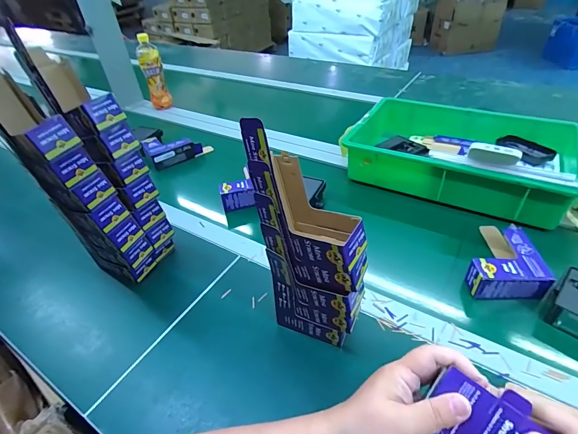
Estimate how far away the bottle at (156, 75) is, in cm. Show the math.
Edge pixels: (140, 32), (165, 109)
Actual span ≈ 25.7 cm
Span in pixels = √((165 − 140)² + (109 − 32)²) = 81 px
Focal length ≈ 340 px
Distance = focal length × actual span / span in pixels = 340 × 25.7 / 81 = 107.9 cm
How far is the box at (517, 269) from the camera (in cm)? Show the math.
Edge pixels: (464, 278), (555, 278)
Actual span ≈ 14.2 cm
Span in pixels = 555 − 464 = 91 px
Distance = focal length × actual span / span in pixels = 340 × 14.2 / 91 = 53.1 cm
